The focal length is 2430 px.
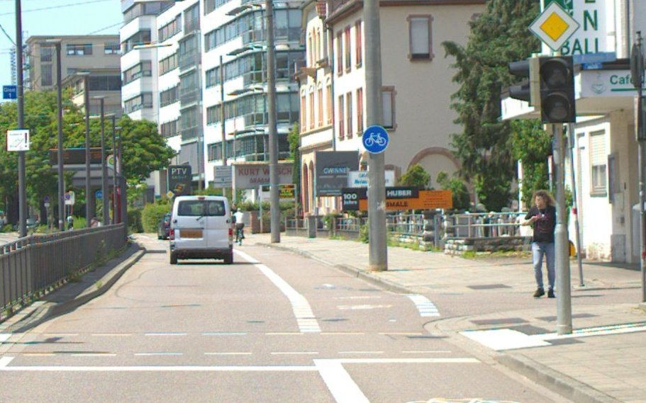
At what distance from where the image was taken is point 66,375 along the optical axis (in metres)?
23.1

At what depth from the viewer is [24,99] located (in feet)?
117

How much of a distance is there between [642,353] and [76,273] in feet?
60.1

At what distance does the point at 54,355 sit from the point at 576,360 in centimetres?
591

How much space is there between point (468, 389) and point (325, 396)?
5.10 feet

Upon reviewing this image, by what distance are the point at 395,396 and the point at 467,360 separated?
503 cm

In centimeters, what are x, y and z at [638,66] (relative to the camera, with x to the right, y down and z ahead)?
(511, -218, 3975)

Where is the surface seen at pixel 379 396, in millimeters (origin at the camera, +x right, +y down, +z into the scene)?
(483, 1661, 20849)

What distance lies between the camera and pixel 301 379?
75.1ft

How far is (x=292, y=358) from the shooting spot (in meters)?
26.2

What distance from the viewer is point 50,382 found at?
22045mm

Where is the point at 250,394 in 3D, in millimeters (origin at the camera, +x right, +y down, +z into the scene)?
(-626, 1667, 21059)

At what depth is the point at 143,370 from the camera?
2403cm

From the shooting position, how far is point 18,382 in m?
22.0

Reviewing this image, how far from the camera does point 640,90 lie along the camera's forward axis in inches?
1580

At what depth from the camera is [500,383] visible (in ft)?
73.6
